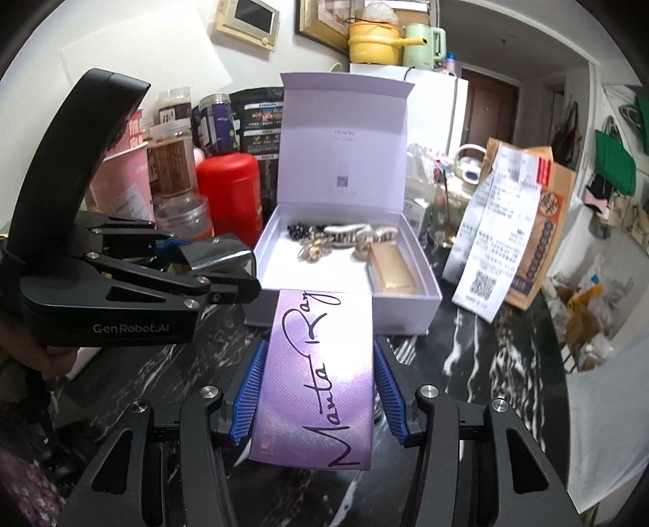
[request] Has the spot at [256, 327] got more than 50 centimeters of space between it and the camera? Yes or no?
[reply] no
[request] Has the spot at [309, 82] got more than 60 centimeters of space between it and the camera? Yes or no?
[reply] no
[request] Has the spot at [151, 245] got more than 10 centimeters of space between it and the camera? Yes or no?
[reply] yes
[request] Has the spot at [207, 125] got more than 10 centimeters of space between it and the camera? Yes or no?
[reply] yes
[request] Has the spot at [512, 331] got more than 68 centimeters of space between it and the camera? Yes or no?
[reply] no
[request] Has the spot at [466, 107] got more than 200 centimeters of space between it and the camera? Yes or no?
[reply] yes
